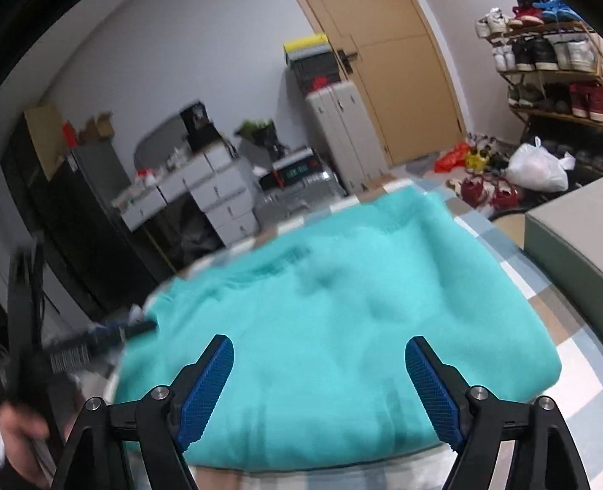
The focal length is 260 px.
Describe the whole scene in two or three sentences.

A large piece of teal fabric lies spread out on a checked surface, with black and blue gripper jaws in front of it. Behind it is a cluttered room with a white desk and drawers, a tall pale cabinet and a wooden door. Shoes fill a rack and lie on the floor at the right.

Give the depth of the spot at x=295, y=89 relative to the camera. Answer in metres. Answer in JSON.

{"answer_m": 1.55}

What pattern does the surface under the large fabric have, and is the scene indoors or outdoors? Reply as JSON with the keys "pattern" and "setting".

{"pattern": "checked", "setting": "indoors"}

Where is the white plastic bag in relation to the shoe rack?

In front of the shoe rack

